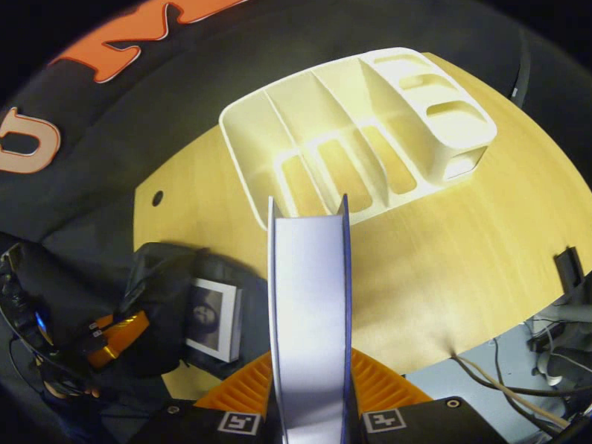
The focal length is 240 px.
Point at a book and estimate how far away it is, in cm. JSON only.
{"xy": [310, 316], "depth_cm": 10.3}
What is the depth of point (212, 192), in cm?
51.5
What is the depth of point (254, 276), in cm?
42.3
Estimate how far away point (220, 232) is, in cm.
48.3
